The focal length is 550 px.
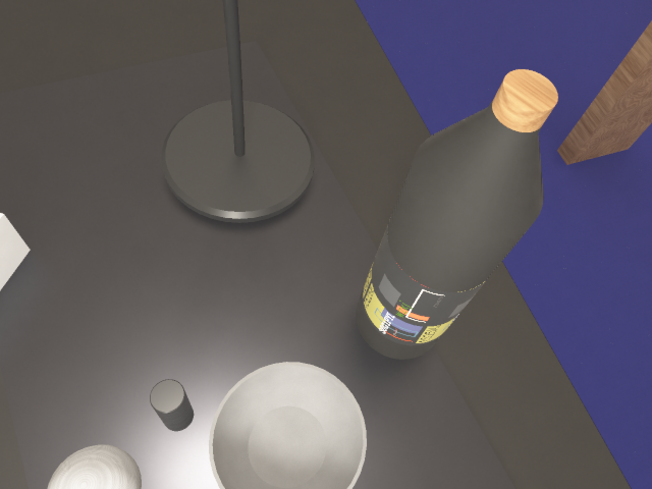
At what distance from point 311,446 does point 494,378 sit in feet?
0.627

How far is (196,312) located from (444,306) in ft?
0.796

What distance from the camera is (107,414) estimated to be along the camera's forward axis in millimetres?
474

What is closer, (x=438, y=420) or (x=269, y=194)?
(x=438, y=420)

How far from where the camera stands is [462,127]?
0.315m

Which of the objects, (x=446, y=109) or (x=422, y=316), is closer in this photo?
(x=422, y=316)

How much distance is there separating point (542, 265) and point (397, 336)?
113.5 centimetres

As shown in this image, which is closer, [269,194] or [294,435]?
[294,435]

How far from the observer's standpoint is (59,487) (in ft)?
1.286

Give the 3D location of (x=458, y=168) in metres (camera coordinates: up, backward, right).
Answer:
(0.044, -0.311, 0.077)

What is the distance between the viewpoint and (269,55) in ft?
2.338

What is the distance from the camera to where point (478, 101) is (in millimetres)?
1768

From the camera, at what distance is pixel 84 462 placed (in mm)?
401

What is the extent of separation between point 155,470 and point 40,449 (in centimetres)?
9.2

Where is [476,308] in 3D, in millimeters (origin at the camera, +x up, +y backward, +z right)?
(-67, -563, 158)

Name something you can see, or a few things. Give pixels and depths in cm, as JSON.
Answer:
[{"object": "cylinder", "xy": [171, 404], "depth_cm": 41.7}, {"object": "bowl", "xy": [287, 431], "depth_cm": 47.7}, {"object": "bottle", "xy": [456, 218], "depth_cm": 32.1}]

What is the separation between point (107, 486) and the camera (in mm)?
394

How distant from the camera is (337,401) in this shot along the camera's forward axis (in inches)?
18.71
